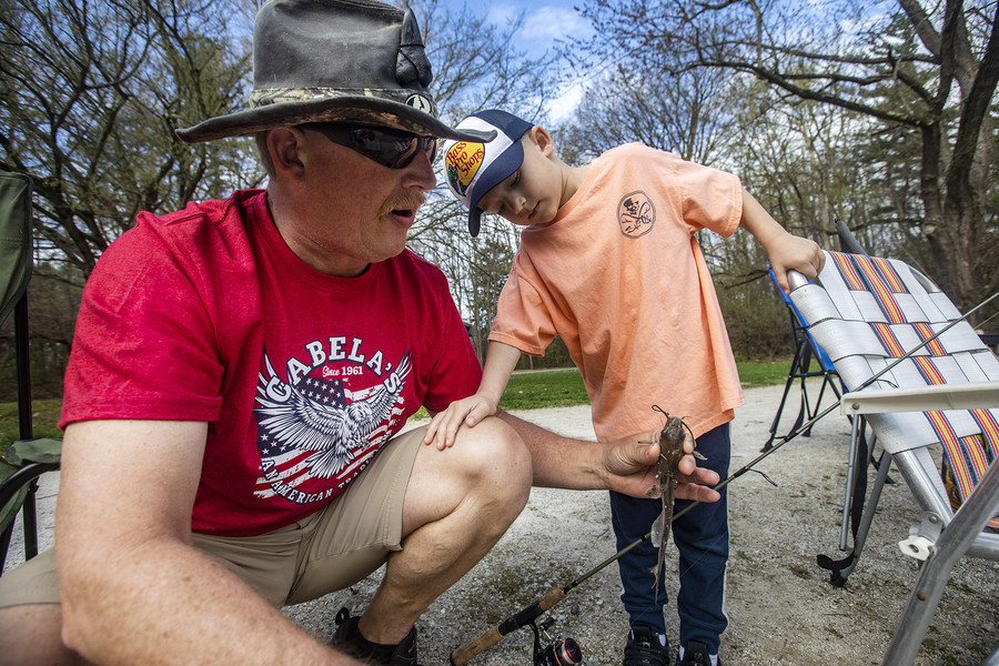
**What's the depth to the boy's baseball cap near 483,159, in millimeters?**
roughly 925 millimeters

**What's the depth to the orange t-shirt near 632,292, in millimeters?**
roughly 951 millimeters

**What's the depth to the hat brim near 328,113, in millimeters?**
roughly 604 millimeters

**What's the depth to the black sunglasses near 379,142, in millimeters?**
roughly 670 millimeters

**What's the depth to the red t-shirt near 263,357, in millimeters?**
roughly 679 millimeters

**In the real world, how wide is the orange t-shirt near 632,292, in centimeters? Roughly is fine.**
roughly 44 centimeters

